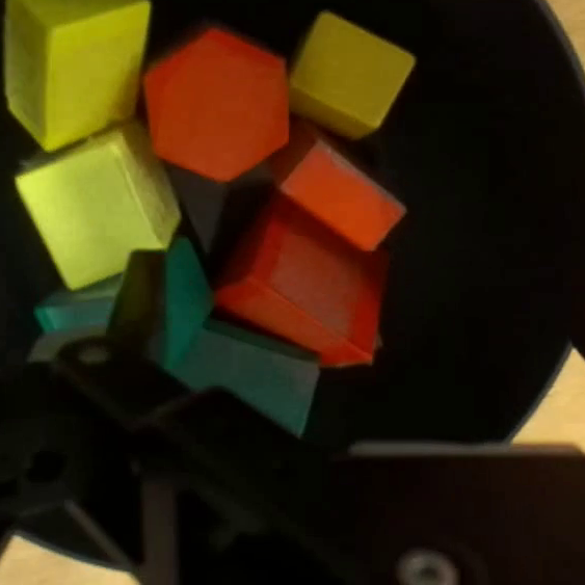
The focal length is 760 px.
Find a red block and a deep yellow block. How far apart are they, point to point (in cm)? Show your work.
Red block: pixel (218, 89), depth ≈ 18.6 cm
Deep yellow block: pixel (79, 11), depth ≈ 16.8 cm
Gap across the image ≈ 3.3 cm
Depth gap = 18.6 − 16.8 = 1.8 cm
Straight-line distance = √(gap across the image² + depth gap²) = √(3.3² + 1.8²) = 3.8 cm
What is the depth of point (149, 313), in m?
0.129
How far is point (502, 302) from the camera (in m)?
0.202
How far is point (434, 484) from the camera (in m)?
0.087
